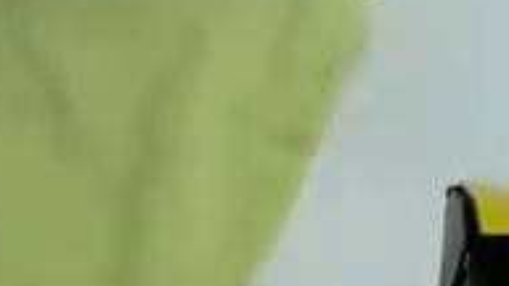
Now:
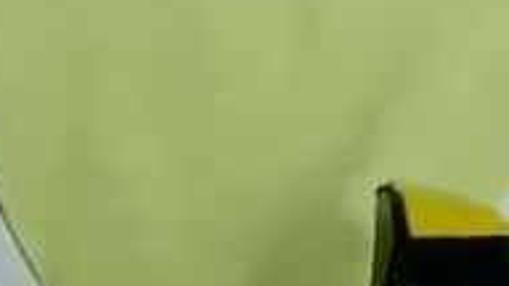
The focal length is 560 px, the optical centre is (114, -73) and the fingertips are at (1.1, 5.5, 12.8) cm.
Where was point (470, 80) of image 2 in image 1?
[218, 130]
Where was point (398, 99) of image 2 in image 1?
[158, 168]
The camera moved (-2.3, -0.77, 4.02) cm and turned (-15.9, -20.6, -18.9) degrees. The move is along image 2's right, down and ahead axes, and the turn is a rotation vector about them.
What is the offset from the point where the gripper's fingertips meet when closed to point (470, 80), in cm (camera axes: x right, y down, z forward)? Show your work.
Match in image 1: (218, 130)
Lens distortion: too large to triangulate
Depth by eye ≈ 14.5 cm
Right of the camera ≈ 11.1 cm
Down from the camera ≈ 4.8 cm
Offset = (right, down, depth) - fingertips = (11.1, 4.8, 14.5) - (1.1, 5.5, 12.8) = (10.0, -0.7, 1.7) cm
Between the fingers? no
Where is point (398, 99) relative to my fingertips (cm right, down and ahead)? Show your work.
Match in image 1: (158, 168)
Lens distortion: too large to triangulate
Depth by eye ≈ 14.6 cm
Right of the camera ≈ 8.5 cm
Down from the camera ≈ 5.1 cm
Offset = (right, down, depth) - fingertips = (8.5, 5.1, 14.6) - (1.1, 5.5, 12.8) = (7.4, -0.4, 1.8) cm
Between the fingers? no
